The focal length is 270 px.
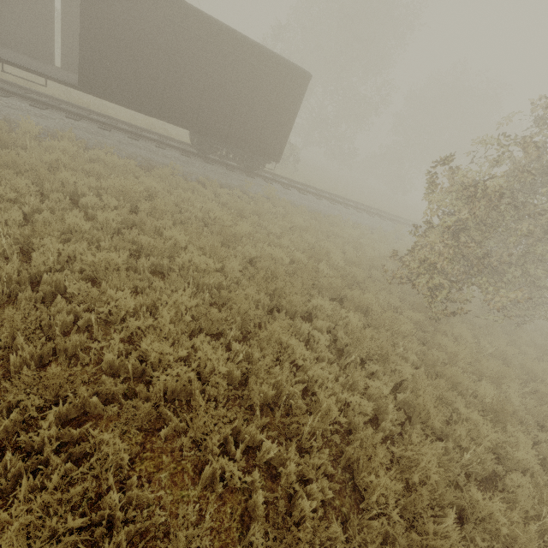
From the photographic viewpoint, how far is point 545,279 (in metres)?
9.34

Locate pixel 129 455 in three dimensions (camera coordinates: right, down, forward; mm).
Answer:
(-1534, 1926, 2914)

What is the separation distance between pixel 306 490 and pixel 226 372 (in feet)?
5.72

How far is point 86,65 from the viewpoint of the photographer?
9164 millimetres

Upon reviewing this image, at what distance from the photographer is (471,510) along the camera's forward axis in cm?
376

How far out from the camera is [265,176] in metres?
14.2

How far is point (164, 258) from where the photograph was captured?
18.8 feet

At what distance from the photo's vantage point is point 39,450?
8.94ft

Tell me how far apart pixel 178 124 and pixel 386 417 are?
11914 mm

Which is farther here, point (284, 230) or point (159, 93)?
point (159, 93)

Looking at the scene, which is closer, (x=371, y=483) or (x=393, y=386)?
(x=371, y=483)

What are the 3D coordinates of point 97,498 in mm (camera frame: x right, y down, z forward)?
(-1691, 2150, 2621)

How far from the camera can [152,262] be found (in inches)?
226

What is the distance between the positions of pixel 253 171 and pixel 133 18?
6791 millimetres

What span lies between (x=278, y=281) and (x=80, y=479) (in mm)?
4441

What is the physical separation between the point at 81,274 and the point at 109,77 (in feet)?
28.1

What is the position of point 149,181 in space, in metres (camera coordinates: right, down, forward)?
(-3.78, -2.79, 8.31)

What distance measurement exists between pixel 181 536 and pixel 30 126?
11.2m

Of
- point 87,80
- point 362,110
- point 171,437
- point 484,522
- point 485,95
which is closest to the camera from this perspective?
point 171,437

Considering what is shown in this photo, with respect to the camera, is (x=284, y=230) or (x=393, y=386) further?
(x=284, y=230)

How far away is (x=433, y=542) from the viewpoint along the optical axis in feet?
9.27

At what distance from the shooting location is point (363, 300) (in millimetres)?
7020

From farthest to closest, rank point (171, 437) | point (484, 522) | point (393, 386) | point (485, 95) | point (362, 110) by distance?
point (485, 95) > point (362, 110) > point (393, 386) > point (484, 522) > point (171, 437)
